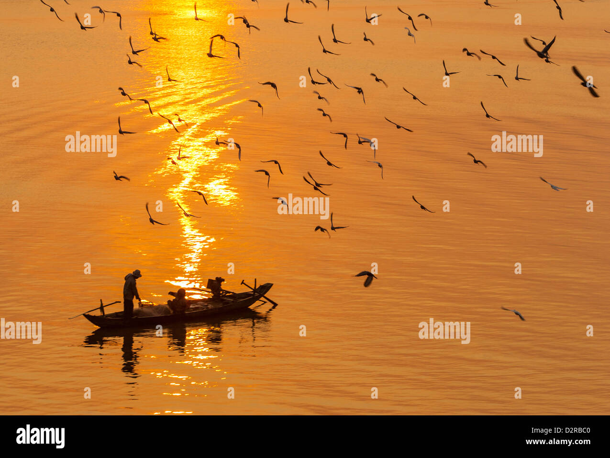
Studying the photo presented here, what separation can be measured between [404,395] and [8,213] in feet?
118

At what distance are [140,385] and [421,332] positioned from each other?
13.4 metres

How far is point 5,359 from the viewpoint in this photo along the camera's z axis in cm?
3438

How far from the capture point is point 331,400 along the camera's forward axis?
3085cm

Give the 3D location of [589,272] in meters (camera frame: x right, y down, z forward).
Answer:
(16.62, 2.56, 47.69)

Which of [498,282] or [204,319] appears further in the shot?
[498,282]

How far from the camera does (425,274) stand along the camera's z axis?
46.4 m

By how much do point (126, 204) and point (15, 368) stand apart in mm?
28148

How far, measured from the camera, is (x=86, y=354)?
116 feet

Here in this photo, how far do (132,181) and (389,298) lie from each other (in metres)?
31.0

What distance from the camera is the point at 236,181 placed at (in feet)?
217

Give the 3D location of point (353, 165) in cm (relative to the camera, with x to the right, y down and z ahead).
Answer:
(425, -558, 7182)

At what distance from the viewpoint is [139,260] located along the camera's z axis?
157 feet

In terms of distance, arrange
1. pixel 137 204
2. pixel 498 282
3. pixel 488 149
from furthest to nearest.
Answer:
pixel 488 149 → pixel 137 204 → pixel 498 282

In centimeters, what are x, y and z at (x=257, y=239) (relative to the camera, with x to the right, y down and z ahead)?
(-308, 66, 5249)

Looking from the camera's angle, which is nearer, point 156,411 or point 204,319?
point 156,411

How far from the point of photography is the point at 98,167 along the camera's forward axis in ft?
230

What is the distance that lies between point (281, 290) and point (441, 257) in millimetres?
11384

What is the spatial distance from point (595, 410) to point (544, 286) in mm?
15710

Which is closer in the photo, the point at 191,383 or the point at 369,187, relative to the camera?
the point at 191,383

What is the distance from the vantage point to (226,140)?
77547 millimetres

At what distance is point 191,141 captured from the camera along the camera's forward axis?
3043 inches

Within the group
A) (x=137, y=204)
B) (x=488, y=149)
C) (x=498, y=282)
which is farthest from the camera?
(x=488, y=149)
